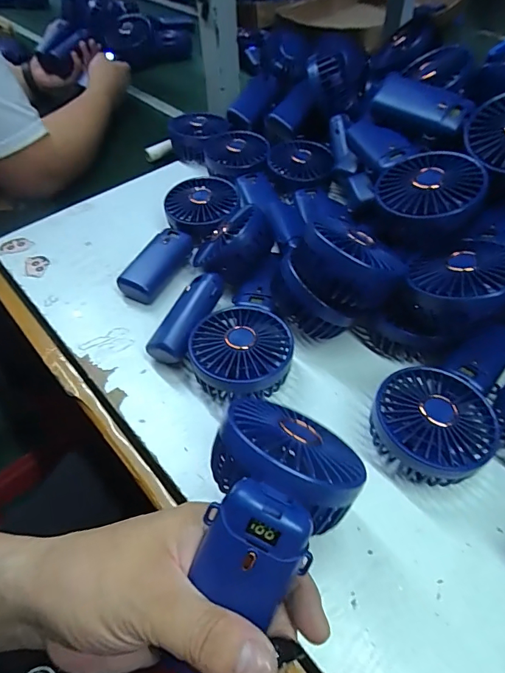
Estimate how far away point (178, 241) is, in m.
0.45
